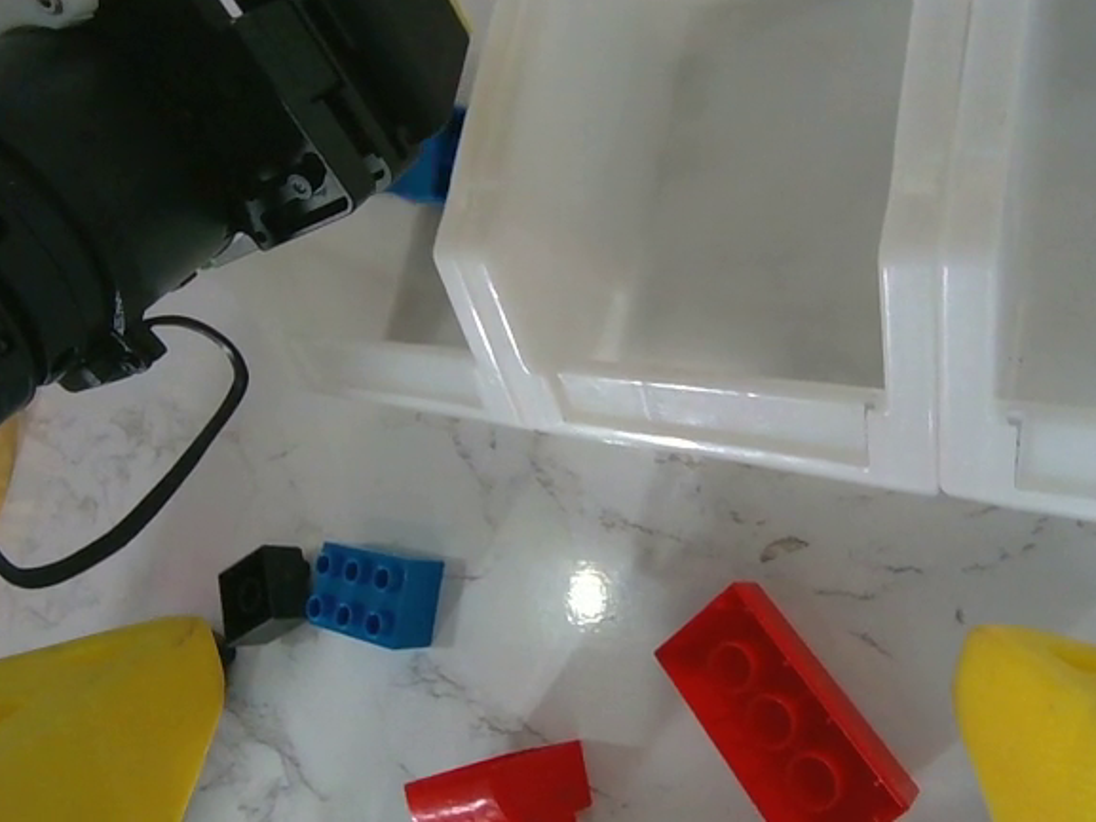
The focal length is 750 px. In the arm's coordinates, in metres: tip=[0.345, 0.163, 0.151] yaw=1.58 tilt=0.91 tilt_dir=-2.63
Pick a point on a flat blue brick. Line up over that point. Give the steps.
Flat blue brick: at (375, 591)
Going straight down, the gripper lands at: (853, 645)
Offset right in the picture: about -0.163 m
Offset up in the picture: about 0.016 m
Picture right, in the arm's axes = (cos(yaw), sin(yaw)) = (cos(1.58), sin(1.58)) = (-0.009, 1.000)
Picture up, in the arm's axes = (-sin(yaw), cos(yaw)) = (-1.000, -0.009)
Move = offset right * picture right + offset up * picture up = -0.163 * (-0.009, 1.000) + 0.016 * (-1.000, -0.009) = (-0.015, -0.163) m
Goal = tip + move = (0.345, 0.163) + (-0.015, -0.163) = (0.330, 0.000) m
Distance to move = sqrt((-0.015)^2 + (-0.163)^2) = 0.164 m
Lined up before moving (within 0.02 m)? 0.164 >= 0.02, so no
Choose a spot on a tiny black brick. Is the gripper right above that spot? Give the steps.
Tiny black brick: at (261, 591)
Going straight down, the gripper lands at: (853, 645)
Offset right in the picture: about -0.225 m
Offset up in the picture: about 0.018 m
Picture right, in the arm's axes = (cos(yaw), sin(yaw)) = (cos(1.58), sin(1.58)) = (-0.009, 1.000)
Picture up, in the arm's axes = (-sin(yaw), cos(yaw)) = (-1.000, -0.009)
Move = offset right * picture right + offset up * picture up = -0.225 * (-0.009, 1.000) + 0.018 * (-1.000, -0.009) = (-0.016, -0.225) m
Goal = tip + move = (0.345, 0.163) + (-0.016, -0.225) = (0.329, -0.062) m
Distance to move = sqrt((-0.016)^2 + (-0.225)^2) = 0.226 m
Lined up (within 0.02 m)? 0.226 >= 0.02, so no
